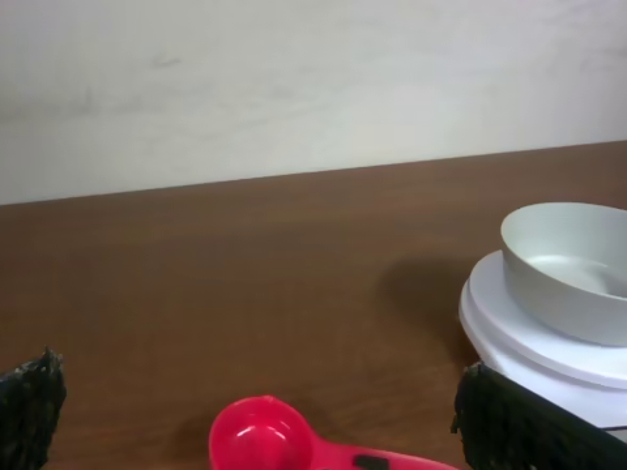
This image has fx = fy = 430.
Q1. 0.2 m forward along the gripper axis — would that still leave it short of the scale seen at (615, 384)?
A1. no

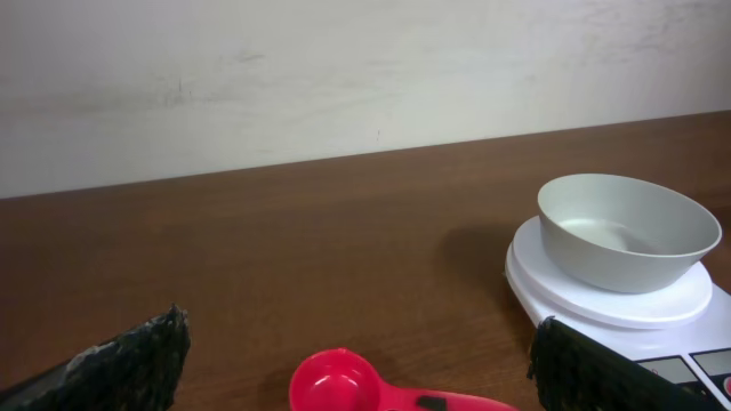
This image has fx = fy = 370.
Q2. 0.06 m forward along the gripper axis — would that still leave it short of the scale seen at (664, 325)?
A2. yes

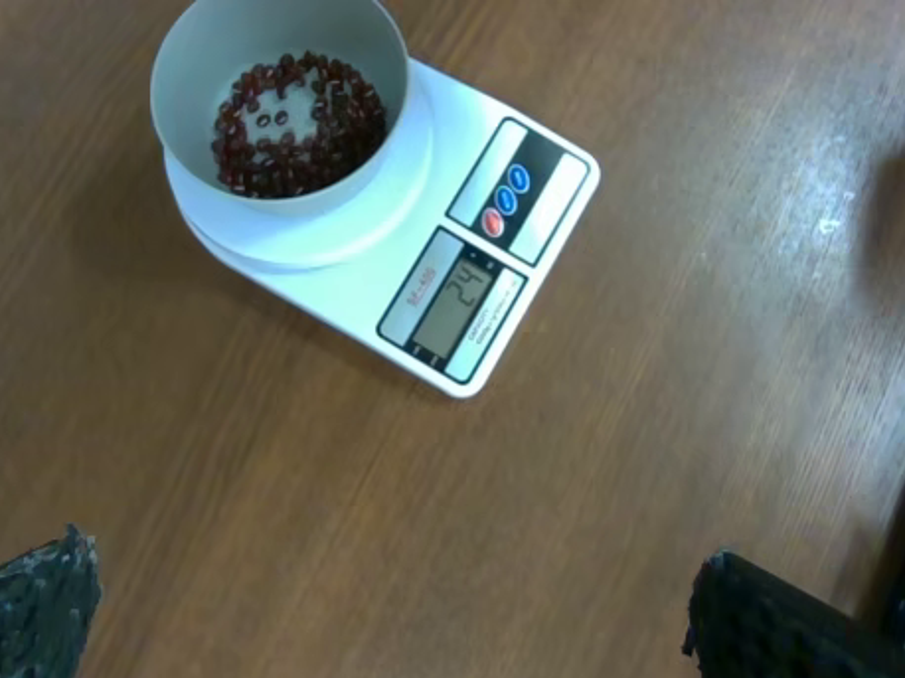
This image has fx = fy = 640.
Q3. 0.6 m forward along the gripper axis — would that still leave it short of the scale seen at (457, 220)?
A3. no

